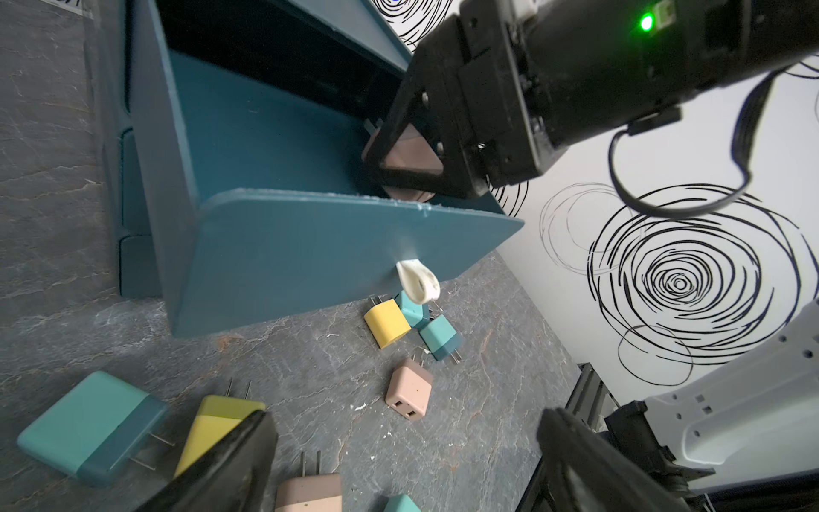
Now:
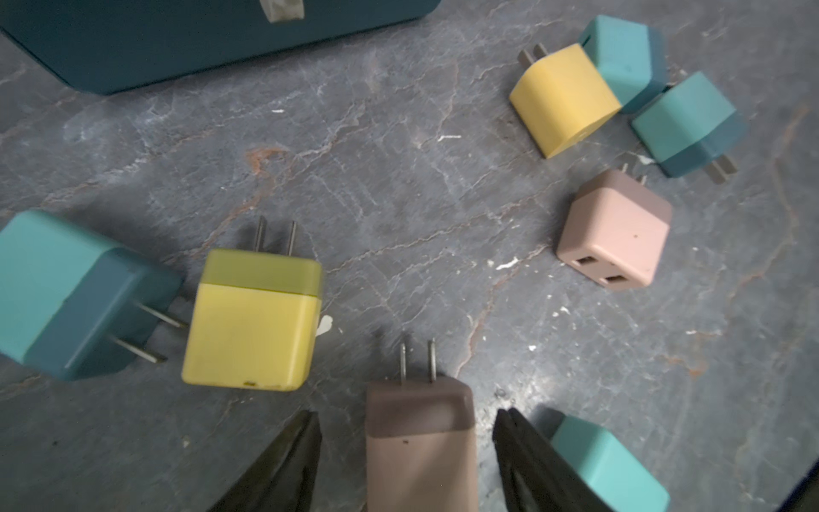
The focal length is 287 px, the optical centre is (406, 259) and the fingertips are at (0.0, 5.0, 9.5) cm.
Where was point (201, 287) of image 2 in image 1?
[198, 418]
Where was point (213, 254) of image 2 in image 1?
[208, 398]
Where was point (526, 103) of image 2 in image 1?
[371, 321]
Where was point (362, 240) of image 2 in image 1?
[280, 392]
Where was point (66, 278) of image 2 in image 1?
[120, 413]
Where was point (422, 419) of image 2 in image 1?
[316, 490]
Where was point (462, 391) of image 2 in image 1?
[336, 475]
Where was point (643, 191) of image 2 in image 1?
[419, 368]
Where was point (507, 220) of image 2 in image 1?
[361, 382]
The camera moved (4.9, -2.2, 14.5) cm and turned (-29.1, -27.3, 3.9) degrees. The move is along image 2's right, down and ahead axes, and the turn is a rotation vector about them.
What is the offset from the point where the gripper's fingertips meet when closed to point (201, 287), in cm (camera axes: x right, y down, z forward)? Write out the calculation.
Same point in image 1: (198, 418)
Lens distortion: small
Without the rotation = (198, 418) rotated by (29.1, 27.3, -3.9) degrees = (380, 251)
Disparity in x = 380 − 201 = 179 px
Pixels from centre = 380 − 406 = -26 px
Depth = (focal length × move right − pixels from centre × move ahead) ÷ disparity = (287 × 4.9 − (-26) × 14.5) ÷ 179 = (1406.3 − (-377)) ÷ 179 = 1783.3 ÷ 179 = 10.0 cm
Right of the camera = (x − centre x) × depth ÷ focal length = (201 − 406) × 10.0 ÷ 287 = -7.1 cm
Down from the camera = (y − centre y) × depth ÷ focal length = (287 − 259) × 10.0 ÷ 287 = 1.0 cm
From the fingertips = (right, down, depth) − fingertips = (-7.1, 1.0, 10.0) − (0.0, 5.0, 9.5) = (-7.1, -4.0, 0.5) cm
If I closed now, would that point be between the fingertips? no
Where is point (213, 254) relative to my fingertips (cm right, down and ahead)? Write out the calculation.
Same point in image 1: (208, 398)
Lens distortion: small
Without the rotation = (208, 398) rotated by (29.1, 27.3, -3.9) degrees = (383, 238)
Disparity in x = 383 − 213 = 170 px
Pixels from centre = 383 − 406 = -23 px
Depth = (focal length × move right − pixels from centre × move ahead) ÷ disparity = (287 × 4.9 − (-23) × 14.5) ÷ 170 = (1406.3 − (-333.5)) ÷ 170 = 1739.8 ÷ 170 = 10.2 cm
Right of the camera = (x − centre x) × depth ÷ focal length = (213 − 406) × 10.2 ÷ 287 = -6.9 cm
Down from the camera = (y − centre y) × depth ÷ focal length = (254 − 259) × 10.2 ÷ 287 = -0.2 cm
From the fingertips = (right, down, depth) − fingertips = (-6.9, -0.2, 10.2) − (0.0, 5.0, 9.5) = (-6.9, -5.2, 0.7) cm
If I closed now, would that point be between the fingertips? no
